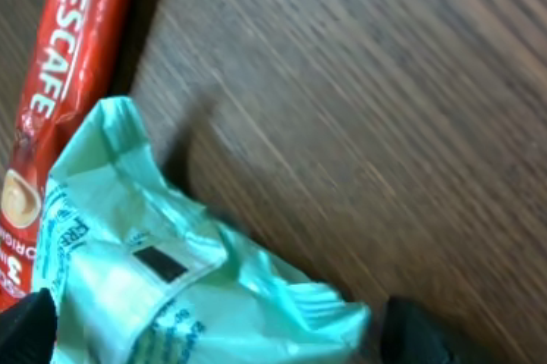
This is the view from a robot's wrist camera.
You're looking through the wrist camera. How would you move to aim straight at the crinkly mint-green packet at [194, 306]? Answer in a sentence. Depth aside, aligning with the crinkly mint-green packet at [194, 306] needs a move of 0.2 inches left and 0.4 inches up.
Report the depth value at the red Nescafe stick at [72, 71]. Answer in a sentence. The red Nescafe stick at [72, 71] appears at a camera distance of 4.9 inches.
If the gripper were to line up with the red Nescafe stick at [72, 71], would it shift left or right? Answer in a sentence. To line up with the red Nescafe stick at [72, 71], the gripper must shift left.
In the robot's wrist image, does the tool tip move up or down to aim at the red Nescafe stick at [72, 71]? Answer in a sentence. In image space, the end effector points at the red Nescafe stick at [72, 71] after moving up.
